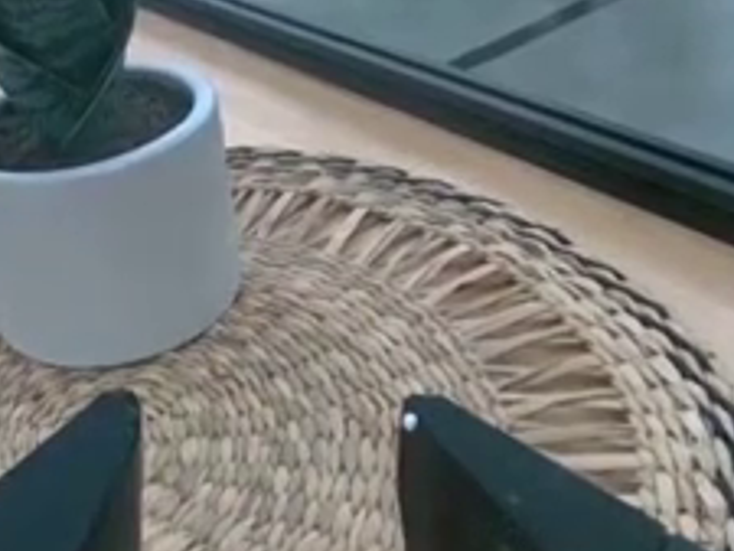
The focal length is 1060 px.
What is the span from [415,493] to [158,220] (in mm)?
250

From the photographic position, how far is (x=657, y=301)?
370 millimetres

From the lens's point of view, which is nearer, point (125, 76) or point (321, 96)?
point (125, 76)

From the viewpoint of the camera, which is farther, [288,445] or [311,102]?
[311,102]

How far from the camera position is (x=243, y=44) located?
597 mm

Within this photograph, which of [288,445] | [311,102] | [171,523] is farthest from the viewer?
[311,102]

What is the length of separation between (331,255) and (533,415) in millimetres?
113

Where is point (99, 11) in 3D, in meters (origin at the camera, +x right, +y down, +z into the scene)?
(-0.080, -0.079, 0.305)

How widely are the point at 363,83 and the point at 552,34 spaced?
76.18 inches

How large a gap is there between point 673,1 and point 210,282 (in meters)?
2.308

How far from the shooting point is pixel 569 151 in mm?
449

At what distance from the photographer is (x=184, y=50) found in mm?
602

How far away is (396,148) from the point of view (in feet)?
1.580

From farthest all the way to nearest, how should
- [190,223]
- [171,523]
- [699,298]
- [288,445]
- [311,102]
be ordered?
[311,102], [699,298], [190,223], [288,445], [171,523]

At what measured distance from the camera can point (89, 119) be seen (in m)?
0.336

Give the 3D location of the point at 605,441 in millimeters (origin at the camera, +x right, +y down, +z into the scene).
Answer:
(66, 48, 318)

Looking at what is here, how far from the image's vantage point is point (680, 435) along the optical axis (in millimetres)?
317

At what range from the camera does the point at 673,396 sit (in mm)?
332

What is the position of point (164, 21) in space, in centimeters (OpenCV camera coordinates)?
(-12.7, -15.8, 64.3)

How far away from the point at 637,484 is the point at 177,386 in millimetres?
145

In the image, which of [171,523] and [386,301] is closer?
[171,523]

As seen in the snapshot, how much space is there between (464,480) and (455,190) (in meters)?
0.349

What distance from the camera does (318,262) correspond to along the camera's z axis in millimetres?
405
